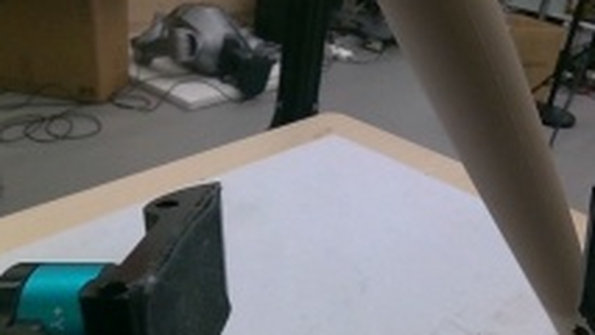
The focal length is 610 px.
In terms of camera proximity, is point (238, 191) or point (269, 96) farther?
point (269, 96)

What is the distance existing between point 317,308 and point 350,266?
0.193 feet

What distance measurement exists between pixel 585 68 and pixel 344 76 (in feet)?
4.255

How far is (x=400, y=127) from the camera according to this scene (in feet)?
8.099

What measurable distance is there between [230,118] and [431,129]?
82.0 cm

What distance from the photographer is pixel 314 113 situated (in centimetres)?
157.3

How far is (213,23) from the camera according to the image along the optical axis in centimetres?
256.3

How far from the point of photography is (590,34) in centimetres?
336.7

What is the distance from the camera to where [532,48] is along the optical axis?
2.791 metres

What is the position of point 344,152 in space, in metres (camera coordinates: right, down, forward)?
(0.053, -0.016, 0.657)

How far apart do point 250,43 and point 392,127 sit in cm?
71.4

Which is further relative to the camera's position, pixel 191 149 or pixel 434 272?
pixel 191 149

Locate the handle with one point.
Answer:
(479, 101)

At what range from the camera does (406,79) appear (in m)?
3.039

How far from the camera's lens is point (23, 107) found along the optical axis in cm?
222.8

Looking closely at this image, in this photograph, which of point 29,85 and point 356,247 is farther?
point 29,85

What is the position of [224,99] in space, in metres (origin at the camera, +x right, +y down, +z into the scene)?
(-0.281, -0.268, 2.451)

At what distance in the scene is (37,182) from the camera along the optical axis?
1.766 meters
